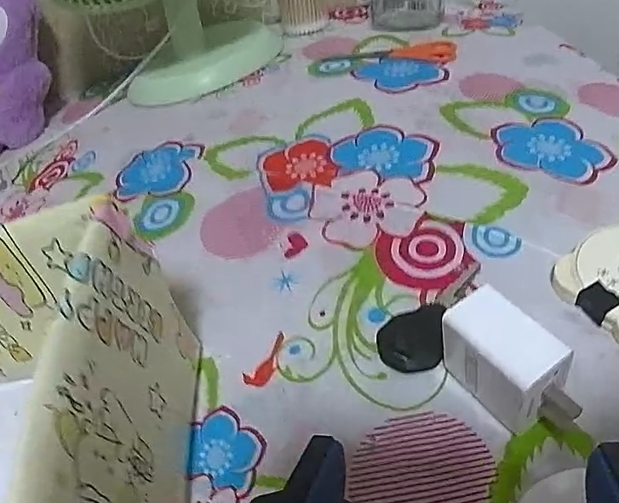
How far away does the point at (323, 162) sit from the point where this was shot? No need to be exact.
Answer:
351mm.
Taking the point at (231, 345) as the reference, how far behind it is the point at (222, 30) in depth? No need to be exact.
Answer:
313mm.
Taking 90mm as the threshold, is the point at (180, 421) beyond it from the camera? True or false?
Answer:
True.
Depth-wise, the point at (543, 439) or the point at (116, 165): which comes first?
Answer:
The point at (543, 439).
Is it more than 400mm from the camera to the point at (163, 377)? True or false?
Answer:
False.
